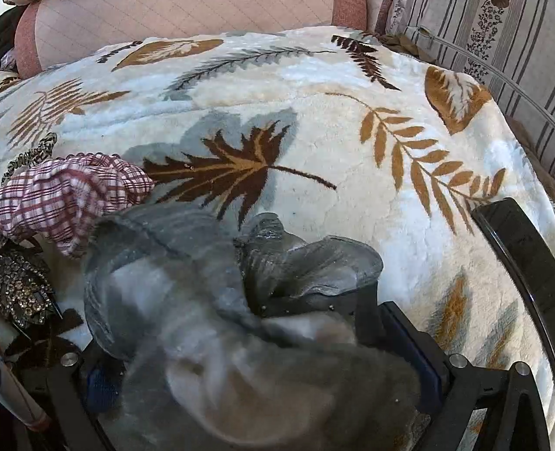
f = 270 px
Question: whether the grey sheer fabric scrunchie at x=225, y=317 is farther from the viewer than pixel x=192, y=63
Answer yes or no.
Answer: No.

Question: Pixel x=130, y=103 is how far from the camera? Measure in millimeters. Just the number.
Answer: 197

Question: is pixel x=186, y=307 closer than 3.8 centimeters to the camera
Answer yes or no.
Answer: No.

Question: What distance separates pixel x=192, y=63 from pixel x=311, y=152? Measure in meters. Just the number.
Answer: 0.207

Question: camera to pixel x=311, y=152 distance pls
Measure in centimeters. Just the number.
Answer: 17.3

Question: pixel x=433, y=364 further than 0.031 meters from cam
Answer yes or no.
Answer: Yes.

